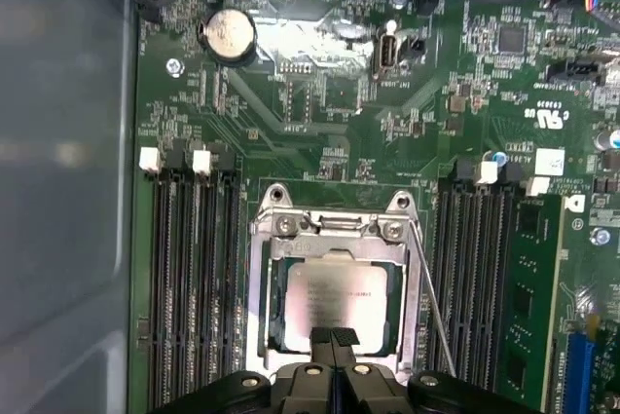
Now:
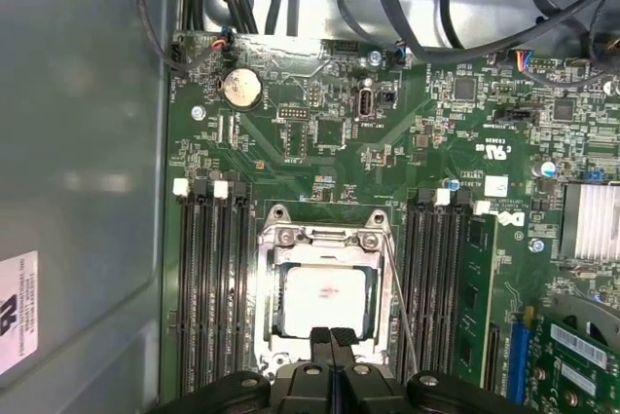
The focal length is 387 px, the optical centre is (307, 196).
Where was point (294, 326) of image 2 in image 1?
[296, 339]
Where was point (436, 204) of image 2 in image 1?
[479, 182]
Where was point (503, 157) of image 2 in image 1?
[559, 125]
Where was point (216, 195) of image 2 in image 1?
[196, 169]
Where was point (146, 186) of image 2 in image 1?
[104, 157]
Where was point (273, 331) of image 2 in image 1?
[270, 345]
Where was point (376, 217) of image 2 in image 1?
[399, 201]
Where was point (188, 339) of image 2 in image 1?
[162, 354]
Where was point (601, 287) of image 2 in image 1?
out of view
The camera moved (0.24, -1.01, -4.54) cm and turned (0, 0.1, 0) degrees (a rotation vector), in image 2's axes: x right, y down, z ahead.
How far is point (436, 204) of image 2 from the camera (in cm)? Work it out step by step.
In image 1: (479, 182)
Lens distortion: small
With the camera's turn undone = (479, 182) rotated by (0, -0.1, 0) degrees = (478, 182)
Disparity in x = 478 - 436 = 42 px
Pixels from centre = 478 - 307 = 171 px
Depth = (focal length * move right - pixels from centre * move ahead) / disparity = (387 * 0.24 - 171 * (-4.54)) / 42 = (92.88 - (-776.34)) / 42 = 869.22 / 42 = 20.7 cm
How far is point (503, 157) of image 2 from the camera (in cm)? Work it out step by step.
In image 1: (559, 125)
Lens distortion: small
With the camera's turn undone = (559, 125) rotated by (0, -0.1, 0) degrees = (558, 125)
Disparity in x = 558 - 503 = 55 px
Pixels from centre = 558 - 307 = 251 px
Depth = (focal length * move right - pixels from centre * move ahead) / disparity = (387 * 0.24 - 251 * (-4.54)) / 55 = (92.88 - (-1139.54)) / 55 = 1232.42 / 55 = 22.4 cm
